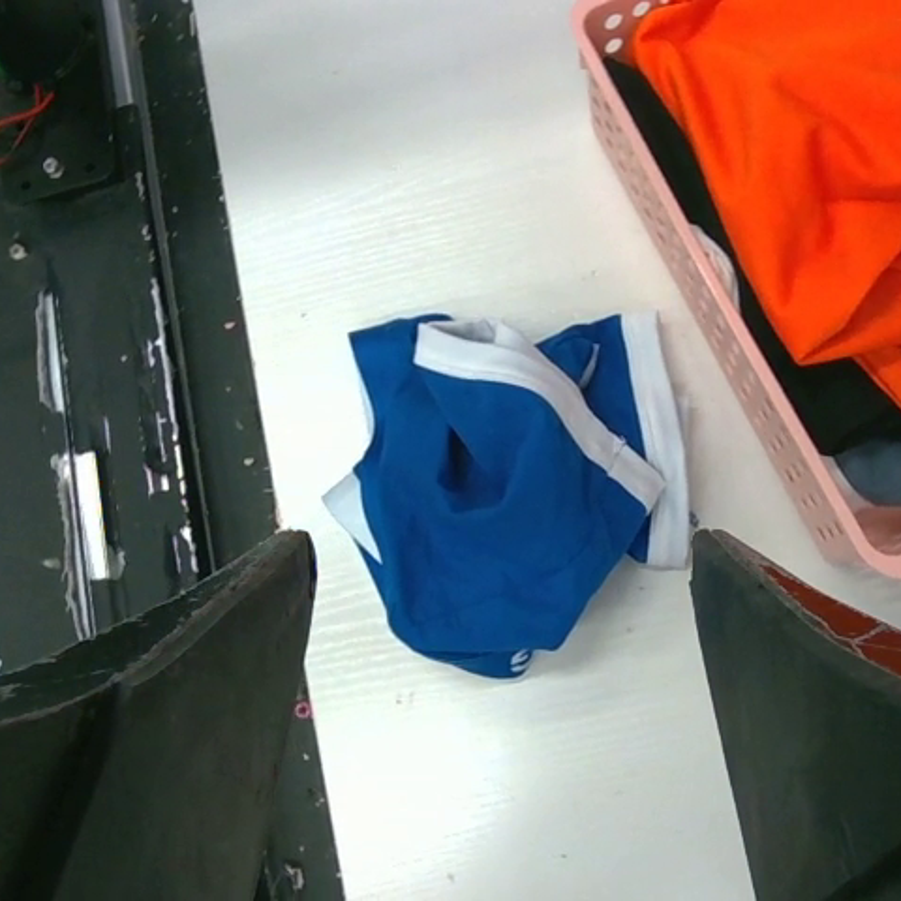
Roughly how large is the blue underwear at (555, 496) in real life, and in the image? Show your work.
Actual size ≈ 17.7 cm
Endpoints: (325, 496), (687, 496)
Apparent size = 687 − 325 = 362 px
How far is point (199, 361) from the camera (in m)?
0.46
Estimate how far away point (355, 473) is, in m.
0.40
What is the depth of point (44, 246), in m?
0.47
